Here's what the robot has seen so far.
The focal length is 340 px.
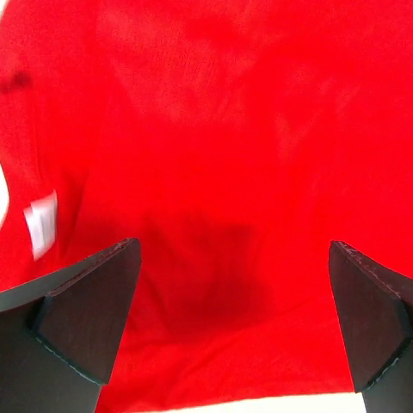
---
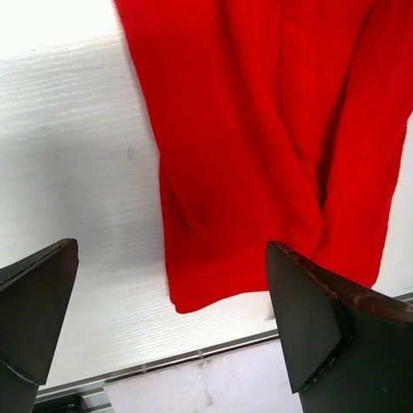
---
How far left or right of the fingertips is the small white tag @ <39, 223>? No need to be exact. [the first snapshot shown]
left: 11 cm

